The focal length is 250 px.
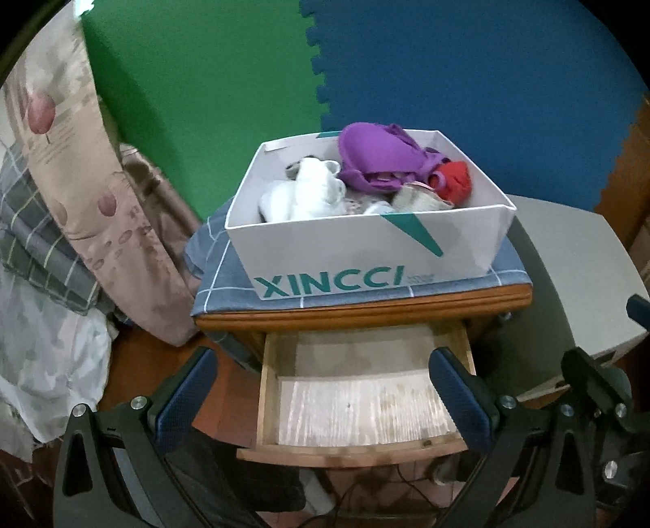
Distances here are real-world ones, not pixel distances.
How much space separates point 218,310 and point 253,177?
0.581ft

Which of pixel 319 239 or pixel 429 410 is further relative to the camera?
pixel 429 410

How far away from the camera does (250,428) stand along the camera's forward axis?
61.4cm

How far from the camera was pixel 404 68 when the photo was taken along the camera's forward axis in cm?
37.2

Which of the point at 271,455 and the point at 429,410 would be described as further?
the point at 429,410

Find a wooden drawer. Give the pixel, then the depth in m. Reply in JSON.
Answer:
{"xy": [358, 406], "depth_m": 0.403}

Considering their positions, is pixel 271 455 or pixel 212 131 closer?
pixel 271 455

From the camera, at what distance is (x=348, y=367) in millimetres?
453

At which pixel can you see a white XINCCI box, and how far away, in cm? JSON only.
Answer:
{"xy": [366, 252], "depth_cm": 23.5}

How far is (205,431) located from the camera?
606mm

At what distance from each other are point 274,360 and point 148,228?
0.493m

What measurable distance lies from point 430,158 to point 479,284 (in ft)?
0.573

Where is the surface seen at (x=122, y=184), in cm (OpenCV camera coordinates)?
(-52.4, -24.0, 46.2)

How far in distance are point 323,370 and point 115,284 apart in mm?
630

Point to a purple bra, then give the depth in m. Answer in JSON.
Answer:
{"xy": [378, 159], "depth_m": 0.269}

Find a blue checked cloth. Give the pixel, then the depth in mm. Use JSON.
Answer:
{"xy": [219, 276], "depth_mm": 327}

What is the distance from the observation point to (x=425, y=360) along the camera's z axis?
43.9 cm

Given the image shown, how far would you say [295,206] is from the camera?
0.256 m

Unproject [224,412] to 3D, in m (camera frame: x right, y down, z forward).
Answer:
(-0.307, 0.419, 0.649)

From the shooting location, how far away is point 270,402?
38.3 centimetres

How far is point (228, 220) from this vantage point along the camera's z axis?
0.219 metres

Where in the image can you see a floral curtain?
[81, 175]
